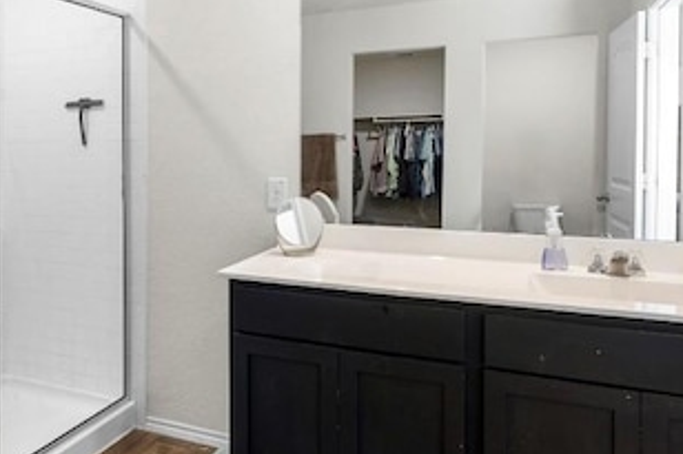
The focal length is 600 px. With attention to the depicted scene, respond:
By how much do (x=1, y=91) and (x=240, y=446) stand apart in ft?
5.24

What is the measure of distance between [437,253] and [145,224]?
131 centimetres

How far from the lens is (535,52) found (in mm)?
2226

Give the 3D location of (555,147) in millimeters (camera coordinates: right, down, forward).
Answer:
(732, -298, 2255)

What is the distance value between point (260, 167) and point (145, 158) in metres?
0.59

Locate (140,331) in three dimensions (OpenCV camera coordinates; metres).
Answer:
(-0.95, 0.48, 2.77)

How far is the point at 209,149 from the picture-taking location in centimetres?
257

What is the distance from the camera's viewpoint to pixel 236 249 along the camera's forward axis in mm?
2600

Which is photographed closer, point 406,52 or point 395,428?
point 395,428

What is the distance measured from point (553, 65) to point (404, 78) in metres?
0.51

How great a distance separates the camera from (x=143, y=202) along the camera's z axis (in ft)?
8.86

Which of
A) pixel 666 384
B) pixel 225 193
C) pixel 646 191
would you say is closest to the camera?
pixel 666 384

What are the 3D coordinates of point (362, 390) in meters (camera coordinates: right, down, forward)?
(0.04, 0.48, 1.92)

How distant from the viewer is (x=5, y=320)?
2437 mm

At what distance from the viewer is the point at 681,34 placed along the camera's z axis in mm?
2106

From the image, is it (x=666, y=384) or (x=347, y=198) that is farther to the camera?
(x=347, y=198)

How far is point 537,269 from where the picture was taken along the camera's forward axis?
2.20 metres

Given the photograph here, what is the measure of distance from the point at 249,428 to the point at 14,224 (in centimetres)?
137

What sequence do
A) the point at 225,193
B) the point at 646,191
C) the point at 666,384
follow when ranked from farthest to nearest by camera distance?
the point at 225,193 > the point at 646,191 > the point at 666,384

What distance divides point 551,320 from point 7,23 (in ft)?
7.49

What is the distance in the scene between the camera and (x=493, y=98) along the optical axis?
2270 mm

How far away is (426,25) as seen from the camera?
2306mm

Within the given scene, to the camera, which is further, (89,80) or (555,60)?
(89,80)
